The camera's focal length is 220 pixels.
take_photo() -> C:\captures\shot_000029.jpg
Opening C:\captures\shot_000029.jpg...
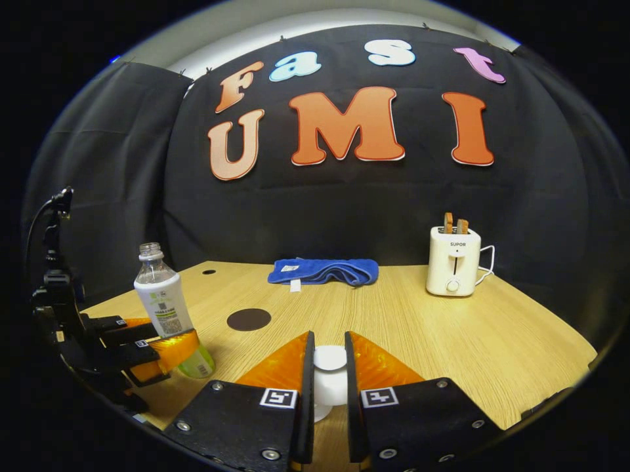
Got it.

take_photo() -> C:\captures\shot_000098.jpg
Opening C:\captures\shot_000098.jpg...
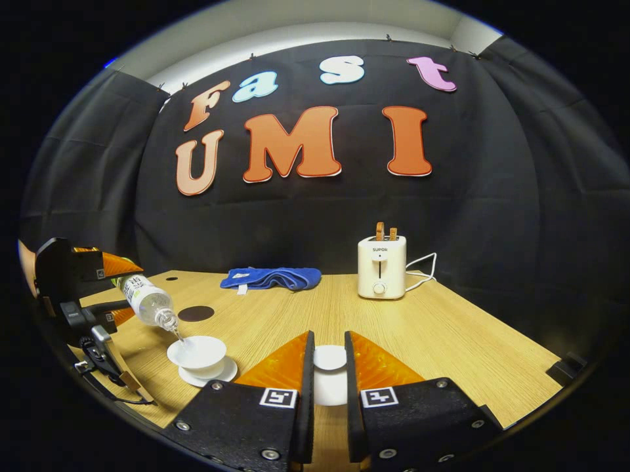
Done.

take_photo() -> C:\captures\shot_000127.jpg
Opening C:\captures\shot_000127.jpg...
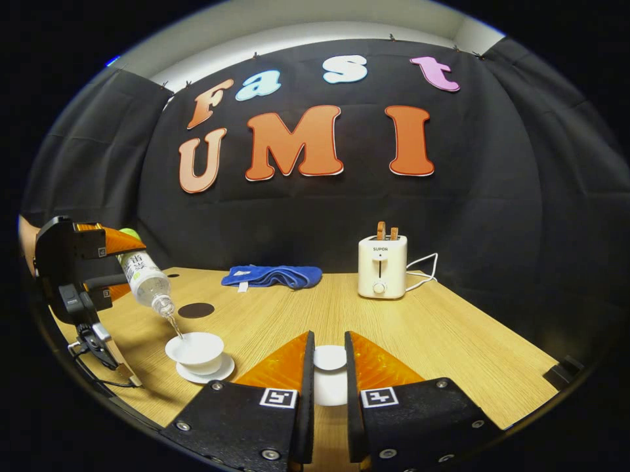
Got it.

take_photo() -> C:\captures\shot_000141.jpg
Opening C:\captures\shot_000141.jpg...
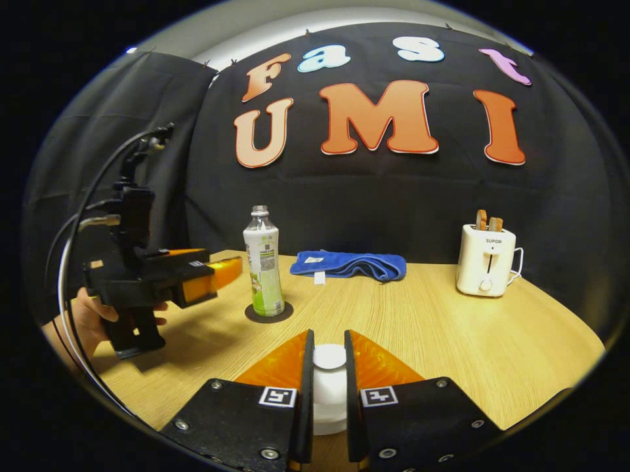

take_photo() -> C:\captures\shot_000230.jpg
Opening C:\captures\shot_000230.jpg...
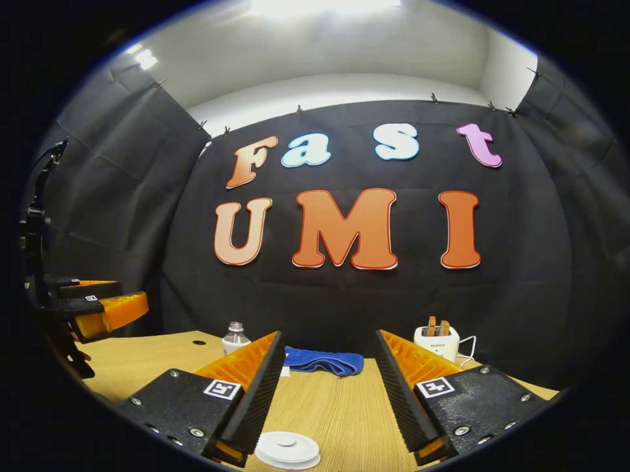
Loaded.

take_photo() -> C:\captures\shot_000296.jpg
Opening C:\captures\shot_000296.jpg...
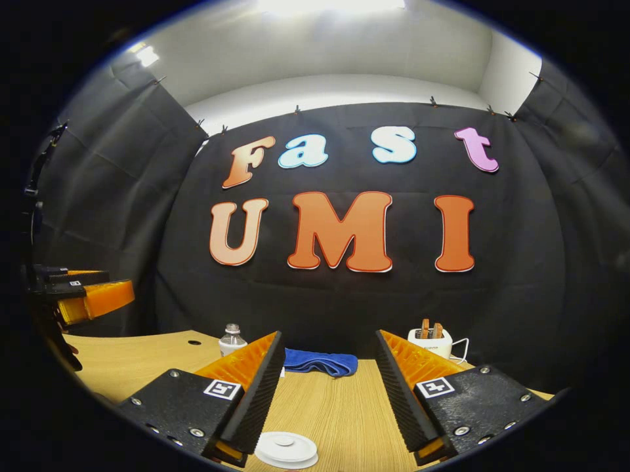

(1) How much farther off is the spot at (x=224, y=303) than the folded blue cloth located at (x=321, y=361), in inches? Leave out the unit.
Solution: 9.2
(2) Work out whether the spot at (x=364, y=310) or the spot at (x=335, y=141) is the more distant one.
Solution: spot at (x=335, y=141)
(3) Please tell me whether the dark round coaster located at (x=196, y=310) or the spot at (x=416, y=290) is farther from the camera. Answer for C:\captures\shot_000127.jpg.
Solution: spot at (x=416, y=290)
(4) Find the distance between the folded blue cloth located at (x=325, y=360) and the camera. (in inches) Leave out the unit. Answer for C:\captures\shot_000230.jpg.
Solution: 20.8
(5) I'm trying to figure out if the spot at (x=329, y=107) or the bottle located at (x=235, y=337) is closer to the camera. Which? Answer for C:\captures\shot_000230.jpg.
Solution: bottle located at (x=235, y=337)
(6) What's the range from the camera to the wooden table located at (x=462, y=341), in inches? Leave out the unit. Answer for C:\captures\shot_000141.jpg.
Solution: 8.7
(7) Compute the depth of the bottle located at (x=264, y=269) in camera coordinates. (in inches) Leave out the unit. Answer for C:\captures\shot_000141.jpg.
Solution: 13.3
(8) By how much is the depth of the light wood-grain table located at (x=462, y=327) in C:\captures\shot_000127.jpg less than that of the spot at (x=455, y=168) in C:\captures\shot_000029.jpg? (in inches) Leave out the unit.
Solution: 8.7
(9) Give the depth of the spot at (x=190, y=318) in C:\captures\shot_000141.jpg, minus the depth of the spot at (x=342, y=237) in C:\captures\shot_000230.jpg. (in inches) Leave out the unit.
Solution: -14.6
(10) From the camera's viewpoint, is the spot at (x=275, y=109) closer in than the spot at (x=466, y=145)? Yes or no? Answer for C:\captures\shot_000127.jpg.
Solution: No.
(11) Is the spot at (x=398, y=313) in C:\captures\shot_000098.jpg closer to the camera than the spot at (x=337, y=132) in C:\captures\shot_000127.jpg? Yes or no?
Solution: Yes.
